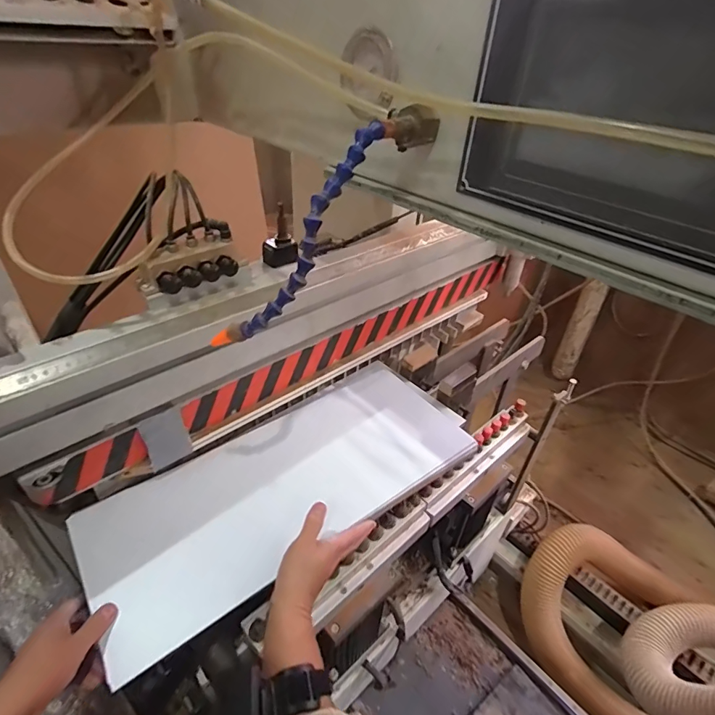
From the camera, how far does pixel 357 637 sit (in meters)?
0.773

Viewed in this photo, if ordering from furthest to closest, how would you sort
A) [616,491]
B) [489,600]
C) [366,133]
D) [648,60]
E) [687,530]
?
[616,491] > [687,530] > [489,600] > [366,133] > [648,60]

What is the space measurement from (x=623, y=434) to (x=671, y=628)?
3.610ft

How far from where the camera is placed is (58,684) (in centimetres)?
37.5

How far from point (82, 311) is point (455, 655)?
111.9 cm

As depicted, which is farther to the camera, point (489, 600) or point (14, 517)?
point (489, 600)

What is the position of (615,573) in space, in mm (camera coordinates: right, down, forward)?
(913, 764, 1507)

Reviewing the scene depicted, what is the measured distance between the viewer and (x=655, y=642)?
1026 mm

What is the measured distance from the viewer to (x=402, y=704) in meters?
0.969

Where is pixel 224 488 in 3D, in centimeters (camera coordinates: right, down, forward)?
(-17.7, 17.4, 56.6)

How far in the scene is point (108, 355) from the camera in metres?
0.458

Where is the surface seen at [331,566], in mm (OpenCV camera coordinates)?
(-30, 240, 489)

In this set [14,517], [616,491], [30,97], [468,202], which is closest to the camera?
[468,202]

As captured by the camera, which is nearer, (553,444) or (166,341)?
(166,341)

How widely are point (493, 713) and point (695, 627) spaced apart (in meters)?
0.564

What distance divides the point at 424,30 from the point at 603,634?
151.8 cm

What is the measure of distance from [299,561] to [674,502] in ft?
6.358

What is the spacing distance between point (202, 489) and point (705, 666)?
4.422ft

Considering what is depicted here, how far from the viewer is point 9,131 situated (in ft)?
1.858

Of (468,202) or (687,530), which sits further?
(687,530)

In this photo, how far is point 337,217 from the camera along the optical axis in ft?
4.074

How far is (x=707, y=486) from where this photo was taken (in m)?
1.784

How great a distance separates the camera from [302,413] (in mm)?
692
